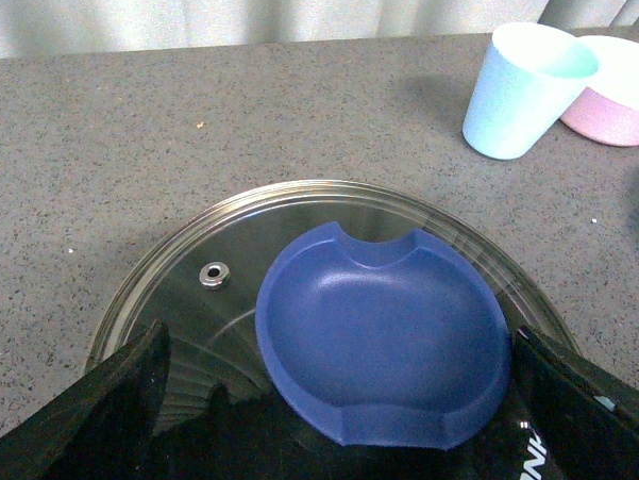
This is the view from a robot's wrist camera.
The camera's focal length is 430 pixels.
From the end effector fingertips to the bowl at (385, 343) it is 1.3 cm.
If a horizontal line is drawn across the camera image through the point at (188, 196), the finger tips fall below it.
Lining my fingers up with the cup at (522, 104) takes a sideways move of 15.3 cm right.
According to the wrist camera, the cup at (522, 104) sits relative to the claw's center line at 0.8 cm up.
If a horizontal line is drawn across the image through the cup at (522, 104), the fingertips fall below it.
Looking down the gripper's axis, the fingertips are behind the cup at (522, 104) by 23.5 cm.
